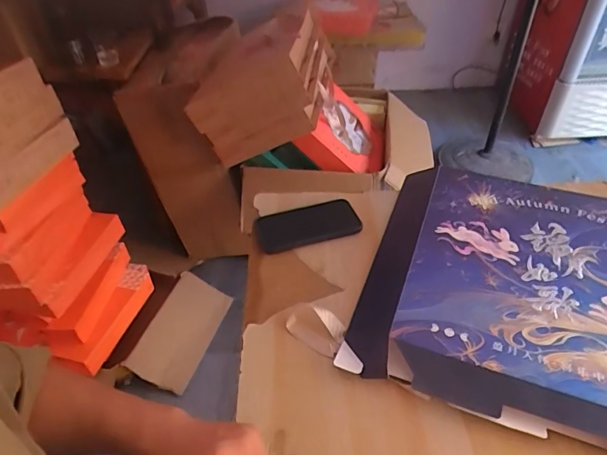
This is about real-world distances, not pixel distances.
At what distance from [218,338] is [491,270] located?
976 millimetres

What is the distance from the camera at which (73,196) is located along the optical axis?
117.0cm

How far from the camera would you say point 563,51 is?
147.7 centimetres

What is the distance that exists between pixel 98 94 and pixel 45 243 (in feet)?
1.544

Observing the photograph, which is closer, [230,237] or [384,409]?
[384,409]

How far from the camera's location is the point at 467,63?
1.751 meters

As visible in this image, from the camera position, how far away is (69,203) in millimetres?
1154

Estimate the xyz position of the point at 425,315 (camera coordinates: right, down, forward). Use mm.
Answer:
(142, 103, 520)

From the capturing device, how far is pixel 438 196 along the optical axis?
66.7 cm

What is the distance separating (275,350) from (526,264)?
337 mm

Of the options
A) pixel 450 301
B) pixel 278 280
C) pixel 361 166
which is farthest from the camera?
pixel 361 166

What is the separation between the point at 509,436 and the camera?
1.443ft

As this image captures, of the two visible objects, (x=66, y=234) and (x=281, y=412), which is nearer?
(x=281, y=412)

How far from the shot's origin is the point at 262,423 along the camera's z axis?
18.49 inches

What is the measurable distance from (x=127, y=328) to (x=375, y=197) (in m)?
0.878

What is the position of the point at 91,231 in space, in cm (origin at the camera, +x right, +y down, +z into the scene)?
(-58.0, 1.1, 121.1)

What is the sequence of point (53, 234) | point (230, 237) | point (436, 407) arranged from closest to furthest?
1. point (436, 407)
2. point (53, 234)
3. point (230, 237)

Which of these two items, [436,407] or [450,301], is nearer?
[436,407]

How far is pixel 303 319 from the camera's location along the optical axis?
1.836 ft

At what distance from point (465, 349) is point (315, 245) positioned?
259 millimetres

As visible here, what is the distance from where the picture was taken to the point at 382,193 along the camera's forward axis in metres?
0.720

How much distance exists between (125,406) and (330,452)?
215mm

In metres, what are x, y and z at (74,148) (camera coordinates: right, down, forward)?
(-0.584, -0.202, 1.131)
